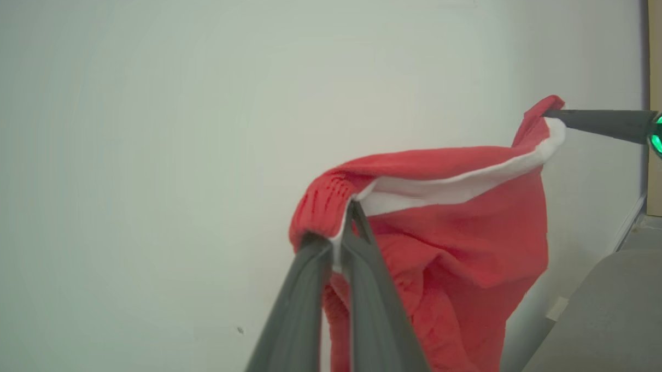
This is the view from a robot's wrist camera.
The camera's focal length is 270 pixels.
Farther one, the surface at (294, 54) or the surface at (166, 359)? Tell me briefly.
Probably the surface at (294, 54).
How far is the surface at (50, 185) located from the pale wall at (147, 152)? Use inches. Tell me briefly.
I'd say 2.7 inches.
Depth reading at the surface at (50, 185)? Use inches. Tell me briefly.
That's 7.5 inches.
